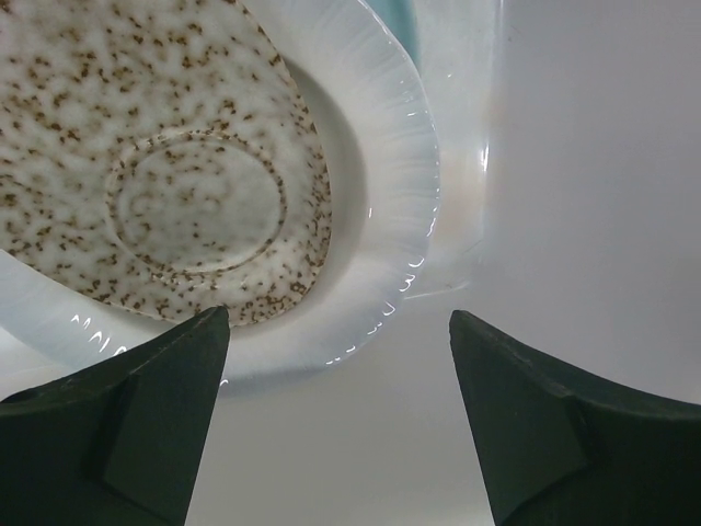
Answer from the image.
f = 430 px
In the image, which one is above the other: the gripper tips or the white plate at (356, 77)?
the white plate at (356, 77)
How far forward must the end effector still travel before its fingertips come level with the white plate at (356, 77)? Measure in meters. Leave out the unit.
0.06
